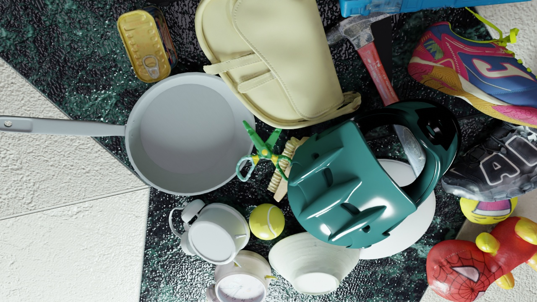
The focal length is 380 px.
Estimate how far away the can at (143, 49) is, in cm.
56.2
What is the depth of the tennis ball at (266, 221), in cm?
70.0
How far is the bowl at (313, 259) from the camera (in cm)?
72.6
